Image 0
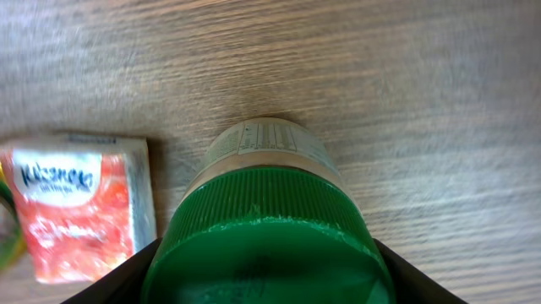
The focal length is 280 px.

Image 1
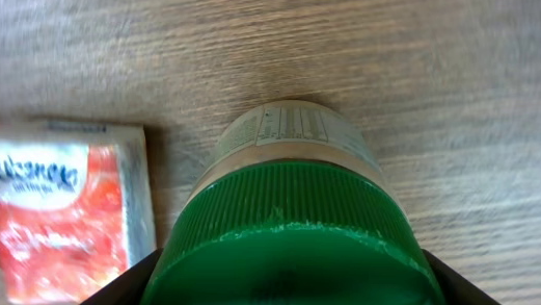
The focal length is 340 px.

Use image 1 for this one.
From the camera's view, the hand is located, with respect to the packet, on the right.
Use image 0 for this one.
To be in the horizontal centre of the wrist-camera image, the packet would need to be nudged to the right.
